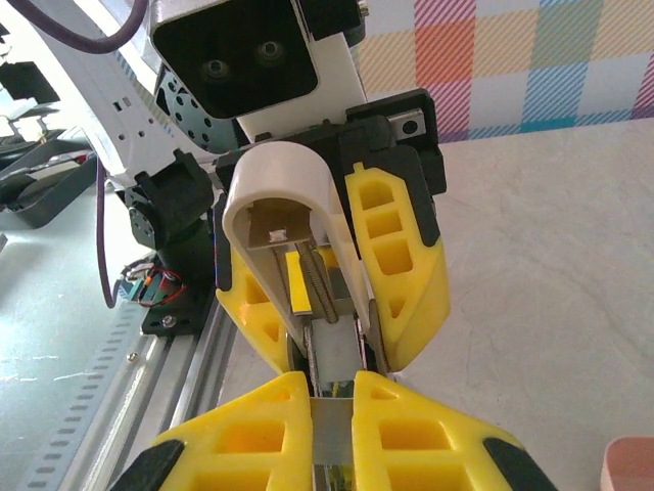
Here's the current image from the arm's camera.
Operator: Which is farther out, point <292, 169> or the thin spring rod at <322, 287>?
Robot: The thin spring rod at <322, 287> is further away.
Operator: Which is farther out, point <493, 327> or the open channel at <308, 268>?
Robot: Point <493, 327> is further away.
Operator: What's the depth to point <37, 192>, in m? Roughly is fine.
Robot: 0.71 m.
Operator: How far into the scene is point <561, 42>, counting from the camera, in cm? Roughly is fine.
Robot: Point <561, 42> sits about 60 cm away.
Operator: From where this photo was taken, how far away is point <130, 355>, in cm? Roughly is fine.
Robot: 41 cm or so.
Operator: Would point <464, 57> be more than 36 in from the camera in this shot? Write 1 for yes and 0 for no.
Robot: 0
